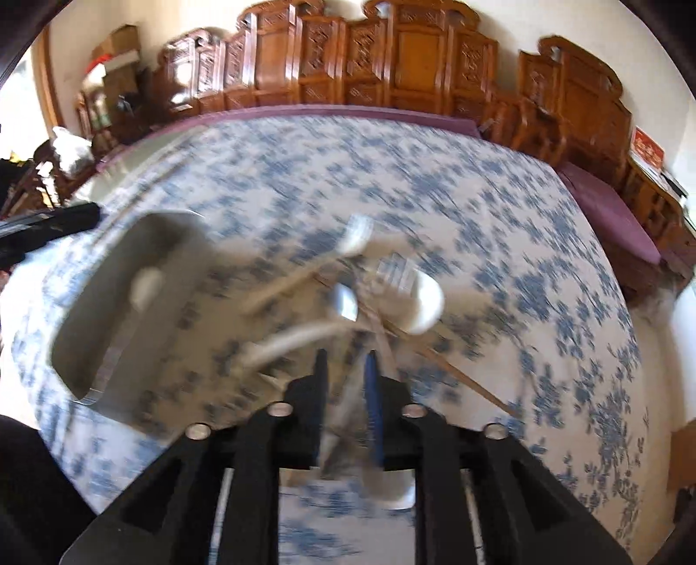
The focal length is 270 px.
How far from the camera would you say the point at [269, 86] is? In metres, please.

about 1.032 m

How far from the camera would you say the point at [479, 378] is? In metres, please.

about 0.185 m

How far from the camera would you say the point at [406, 456] is? In metres, please.

about 0.064 m

How far from the camera would you say the point at [326, 467] is? In metres, please.

about 0.150 m

How far from the camera would you say the point at [430, 437] is? In metres, please.

about 0.066 m

How far from the camera would you say the point at [460, 155] is? In metres, please.

about 0.430 m

I'd like the distance from the camera to the point at [288, 434]. In metres, please.

about 0.070 m

